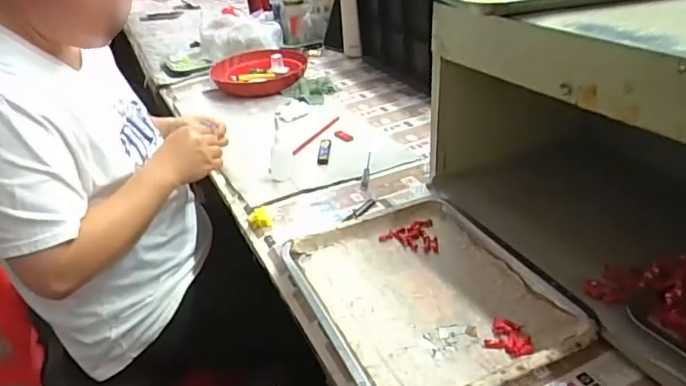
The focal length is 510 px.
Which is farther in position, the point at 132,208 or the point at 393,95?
the point at 393,95

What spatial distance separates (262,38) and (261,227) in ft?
2.64

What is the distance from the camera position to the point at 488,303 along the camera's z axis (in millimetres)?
587

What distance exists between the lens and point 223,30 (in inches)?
53.88

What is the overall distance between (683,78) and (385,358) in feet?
1.20

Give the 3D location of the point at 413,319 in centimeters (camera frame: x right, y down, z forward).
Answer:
(7.9, 14.1, 56.4)

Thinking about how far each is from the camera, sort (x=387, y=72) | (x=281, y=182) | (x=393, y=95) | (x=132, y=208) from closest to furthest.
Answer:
(x=132, y=208) → (x=281, y=182) → (x=393, y=95) → (x=387, y=72)

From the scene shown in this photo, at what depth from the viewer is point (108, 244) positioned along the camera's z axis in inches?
26.14

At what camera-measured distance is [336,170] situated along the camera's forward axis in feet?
2.87

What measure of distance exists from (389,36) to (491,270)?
74.0 centimetres

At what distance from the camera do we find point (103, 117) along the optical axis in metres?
0.76

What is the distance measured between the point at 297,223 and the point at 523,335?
1.145ft

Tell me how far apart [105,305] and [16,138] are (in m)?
0.30

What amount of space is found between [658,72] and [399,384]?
1.196 feet

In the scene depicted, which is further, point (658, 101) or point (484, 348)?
point (484, 348)

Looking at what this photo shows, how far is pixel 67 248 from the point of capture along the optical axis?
64.3 centimetres

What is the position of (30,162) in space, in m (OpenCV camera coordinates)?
(-0.381, -0.037, 0.611)

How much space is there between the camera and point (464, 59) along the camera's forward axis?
2.203 feet

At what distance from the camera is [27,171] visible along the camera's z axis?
0.61 metres

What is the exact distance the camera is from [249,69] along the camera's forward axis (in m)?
1.27

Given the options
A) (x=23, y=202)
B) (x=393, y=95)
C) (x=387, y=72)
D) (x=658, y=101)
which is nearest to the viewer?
(x=658, y=101)

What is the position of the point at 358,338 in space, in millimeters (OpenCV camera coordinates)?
(16, 156, 540)

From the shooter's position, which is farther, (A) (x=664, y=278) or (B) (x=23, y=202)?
(B) (x=23, y=202)
